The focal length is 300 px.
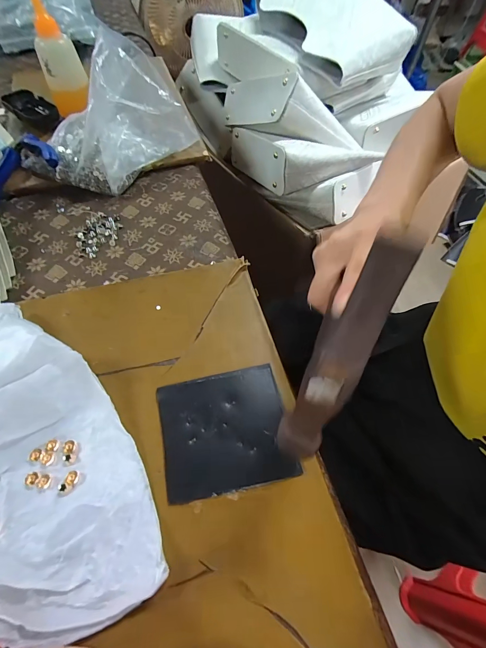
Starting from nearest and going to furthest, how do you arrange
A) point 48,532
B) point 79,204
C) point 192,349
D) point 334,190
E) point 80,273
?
point 48,532 < point 192,349 < point 80,273 < point 79,204 < point 334,190

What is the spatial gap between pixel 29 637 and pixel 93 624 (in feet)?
0.122

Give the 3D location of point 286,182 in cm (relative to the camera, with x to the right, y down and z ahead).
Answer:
(8.5, -27.9, 59.7)

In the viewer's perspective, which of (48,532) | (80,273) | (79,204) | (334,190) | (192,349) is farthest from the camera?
(334,190)

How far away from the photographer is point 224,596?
0.676 ft

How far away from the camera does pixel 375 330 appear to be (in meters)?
0.139

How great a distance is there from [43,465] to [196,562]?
0.473 feet

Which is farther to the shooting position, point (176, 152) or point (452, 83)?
point (176, 152)

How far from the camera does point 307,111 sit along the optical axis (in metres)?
0.589

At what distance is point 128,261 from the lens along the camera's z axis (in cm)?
37.9

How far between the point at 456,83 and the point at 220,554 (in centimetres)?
51.3

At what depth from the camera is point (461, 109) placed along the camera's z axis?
11.53 inches

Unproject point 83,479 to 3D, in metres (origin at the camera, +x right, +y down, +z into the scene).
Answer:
(-0.127, 0.124, 0.242)

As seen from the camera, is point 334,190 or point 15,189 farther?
point 334,190

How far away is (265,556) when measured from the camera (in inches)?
8.53

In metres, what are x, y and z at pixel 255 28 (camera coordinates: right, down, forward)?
(0.029, -0.687, 0.706)

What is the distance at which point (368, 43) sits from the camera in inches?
29.02

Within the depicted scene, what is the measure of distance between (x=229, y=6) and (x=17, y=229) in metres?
1.112

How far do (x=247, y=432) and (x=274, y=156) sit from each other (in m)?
0.544

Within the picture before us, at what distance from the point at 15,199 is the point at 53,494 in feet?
1.338

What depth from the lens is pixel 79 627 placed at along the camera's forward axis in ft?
0.633

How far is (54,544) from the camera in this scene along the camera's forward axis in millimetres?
219

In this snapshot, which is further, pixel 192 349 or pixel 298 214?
pixel 298 214
